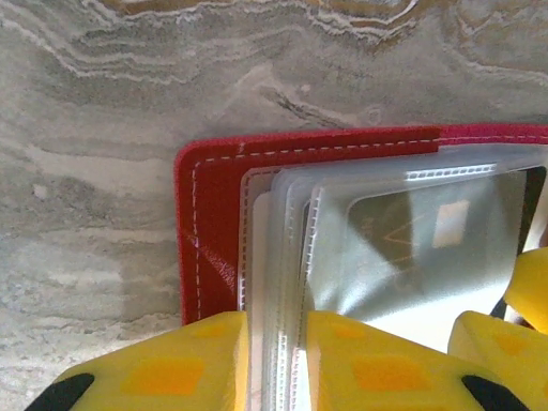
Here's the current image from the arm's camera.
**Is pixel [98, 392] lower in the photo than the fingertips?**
yes

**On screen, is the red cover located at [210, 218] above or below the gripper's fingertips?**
above

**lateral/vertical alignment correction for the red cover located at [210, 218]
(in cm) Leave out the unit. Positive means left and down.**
1.3, -2.8

